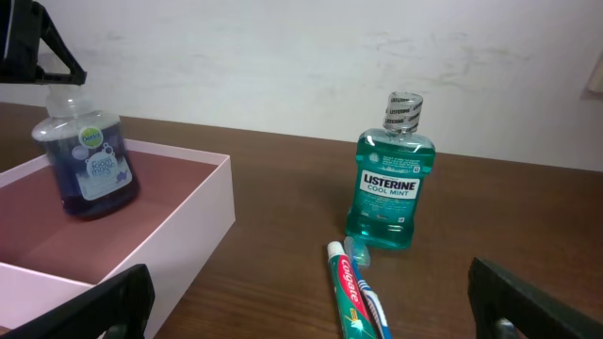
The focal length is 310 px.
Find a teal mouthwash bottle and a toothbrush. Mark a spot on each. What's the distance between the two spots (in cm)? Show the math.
Teal mouthwash bottle: at (397, 152), depth ~ 29.7 cm
Toothbrush: at (373, 302), depth ~ 27.4 cm
Difference across the image ~ 14.0 cm
Depth difference = 29.7 - 27.4 = 2.3 cm
Distance = sqrt(difference across the image**2 + depth difference**2) = sqrt(14.0**2 + 2.3**2) = 14.2 cm
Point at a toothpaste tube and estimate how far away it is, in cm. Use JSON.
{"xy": [350, 320], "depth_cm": 25.6}
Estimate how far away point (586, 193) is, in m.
0.486
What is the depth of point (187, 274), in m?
0.292
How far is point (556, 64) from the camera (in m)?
0.493
